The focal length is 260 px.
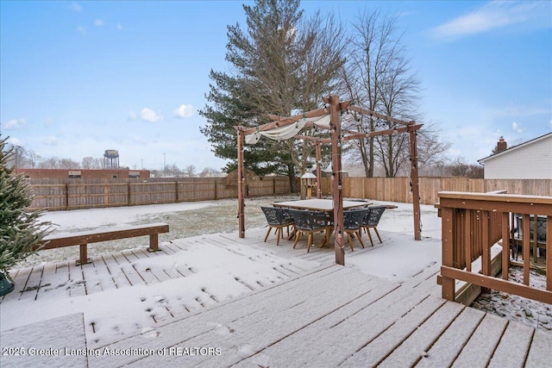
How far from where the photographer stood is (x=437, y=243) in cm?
462

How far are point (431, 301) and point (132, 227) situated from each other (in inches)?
169

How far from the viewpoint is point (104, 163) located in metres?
34.3

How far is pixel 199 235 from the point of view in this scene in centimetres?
580

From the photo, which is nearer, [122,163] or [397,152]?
[397,152]

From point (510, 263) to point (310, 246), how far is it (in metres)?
3.01

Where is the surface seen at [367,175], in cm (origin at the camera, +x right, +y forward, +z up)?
(591, 1645, 55)

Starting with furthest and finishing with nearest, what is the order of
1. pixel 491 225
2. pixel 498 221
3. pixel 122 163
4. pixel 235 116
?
pixel 122 163, pixel 235 116, pixel 498 221, pixel 491 225

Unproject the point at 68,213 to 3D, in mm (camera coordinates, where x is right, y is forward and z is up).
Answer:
(-8426, 10391, -1191)

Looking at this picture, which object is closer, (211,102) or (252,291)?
(252,291)

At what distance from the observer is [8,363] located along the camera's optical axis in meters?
1.61

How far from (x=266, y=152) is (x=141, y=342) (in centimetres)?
1416

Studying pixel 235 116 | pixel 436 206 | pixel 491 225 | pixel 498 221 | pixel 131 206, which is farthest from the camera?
pixel 235 116

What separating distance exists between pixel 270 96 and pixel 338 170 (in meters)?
10.5

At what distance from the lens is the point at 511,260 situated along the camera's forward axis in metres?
4.03

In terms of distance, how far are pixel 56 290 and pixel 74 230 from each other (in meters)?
5.13

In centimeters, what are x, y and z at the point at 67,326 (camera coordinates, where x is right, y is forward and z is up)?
(-168, 206, -115)

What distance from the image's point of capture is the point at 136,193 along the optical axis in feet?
42.3

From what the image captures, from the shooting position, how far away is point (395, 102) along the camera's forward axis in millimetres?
15852

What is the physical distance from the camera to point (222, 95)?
14.9 meters

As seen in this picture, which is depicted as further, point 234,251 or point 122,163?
point 122,163

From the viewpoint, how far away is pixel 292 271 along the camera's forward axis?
10.8 feet

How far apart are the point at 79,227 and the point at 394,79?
17.0 metres
